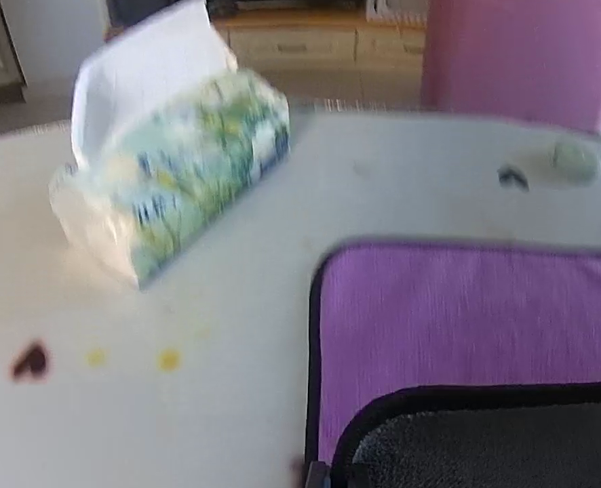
**Question:** What depth does the camera see point x=119, y=108 at?
[a] 31 centimetres [b] 62 centimetres
**Answer:** a

**Question:** What depth does the camera see point x=209, y=425 at?
[a] 15 centimetres [b] 47 centimetres [c] 27 centimetres [d] 9 centimetres
**Answer:** c

**Question:** What depth does the camera see point x=108, y=159 at?
[a] 133 centimetres [b] 30 centimetres [c] 63 centimetres
**Answer:** b

**Question:** What depth does the camera see point x=20, y=116 at?
[a] 189 centimetres [b] 379 centimetres
**Answer:** a

**Question:** What depth does the camera see point x=287, y=48 at?
[a] 186 centimetres [b] 85 centimetres [c] 39 centimetres [d] 407 centimetres
**Answer:** a

**Question:** What depth does the camera see point x=465, y=484 at?
[a] 14 centimetres [b] 8 centimetres
**Answer:** a

**Question:** From this vantage point, how far off is point x=243, y=280?
[a] 15 centimetres [b] 22 centimetres [c] 10 centimetres [d] 33 centimetres
**Answer:** d

